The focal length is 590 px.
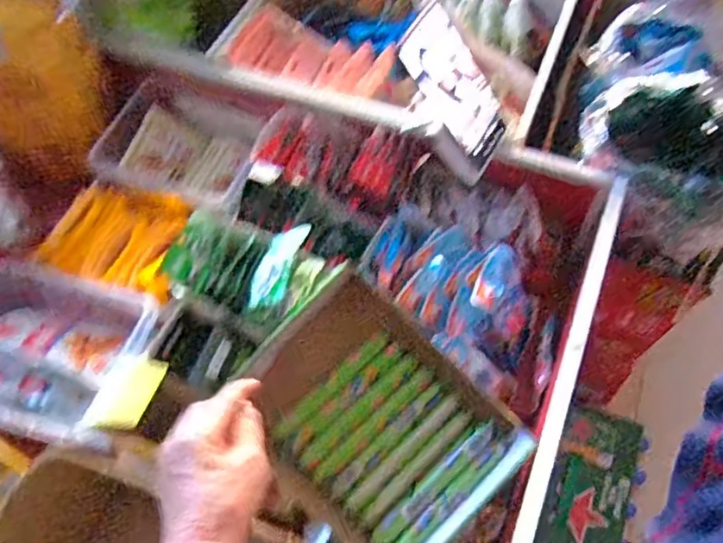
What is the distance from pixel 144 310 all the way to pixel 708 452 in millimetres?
540

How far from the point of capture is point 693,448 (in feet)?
1.13

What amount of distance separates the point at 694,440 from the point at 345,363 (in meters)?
0.31

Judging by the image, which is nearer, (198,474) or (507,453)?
(198,474)

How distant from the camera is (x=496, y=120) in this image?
68.8 cm

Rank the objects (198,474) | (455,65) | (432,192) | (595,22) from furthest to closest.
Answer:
(595,22) > (432,192) > (455,65) > (198,474)

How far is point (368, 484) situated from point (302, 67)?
54.8 centimetres

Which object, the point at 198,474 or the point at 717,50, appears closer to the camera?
the point at 198,474

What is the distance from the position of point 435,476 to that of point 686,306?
1.403ft

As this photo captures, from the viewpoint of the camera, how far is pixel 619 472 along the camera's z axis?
83.2 cm

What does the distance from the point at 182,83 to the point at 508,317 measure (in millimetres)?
556

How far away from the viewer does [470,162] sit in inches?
26.09

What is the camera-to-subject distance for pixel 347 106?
0.74 metres

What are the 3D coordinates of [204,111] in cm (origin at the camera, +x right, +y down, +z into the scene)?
(-22.1, -22.4, 85.9)

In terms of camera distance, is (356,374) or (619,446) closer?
(356,374)

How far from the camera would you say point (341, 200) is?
2.413ft

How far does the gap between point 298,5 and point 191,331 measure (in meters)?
0.53

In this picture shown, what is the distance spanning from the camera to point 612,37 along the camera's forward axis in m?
0.85

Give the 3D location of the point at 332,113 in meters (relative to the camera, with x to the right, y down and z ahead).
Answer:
(-0.035, -0.196, 0.749)

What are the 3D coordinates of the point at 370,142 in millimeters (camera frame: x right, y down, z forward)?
(12, -154, 719)

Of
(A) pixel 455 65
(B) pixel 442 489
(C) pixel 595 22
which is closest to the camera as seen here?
(B) pixel 442 489

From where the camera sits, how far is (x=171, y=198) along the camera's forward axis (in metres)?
0.74

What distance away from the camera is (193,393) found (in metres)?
0.60
